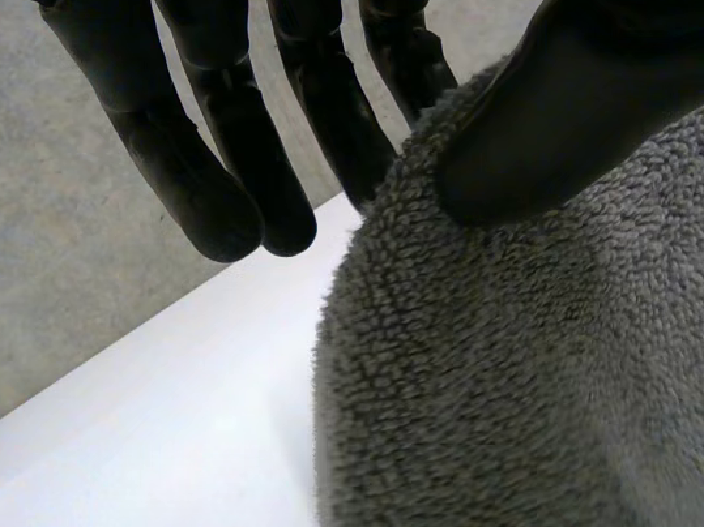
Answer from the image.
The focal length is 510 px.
Prompt: Taking 20 cm as the threshold, is point column 135, row 438 beyond it from the camera?
Response: yes

Prompt: Which is the far one, point column 12, row 1 or point column 257, row 506?
Response: point column 12, row 1

Prompt: Is point column 335, row 228 nearer the camera than point column 124, row 390, or is it the reverse?
Response: point column 124, row 390

Prompt: Work out how far point column 209, row 382 is from the camera's viewpoint. (Unit: cm)
Response: 46.5 cm

Prompt: So how far is point column 257, row 506 from point column 124, row 390? (Unit: cm)
Response: 27.9 cm

Prompt: I want to know how far point column 92, row 185 is from the camera. (Unit: cm)
Response: 59.5 cm

Prompt: need distance point column 92, row 185 to point column 209, row 382
(Unit: cm)
Response: 29.0 cm

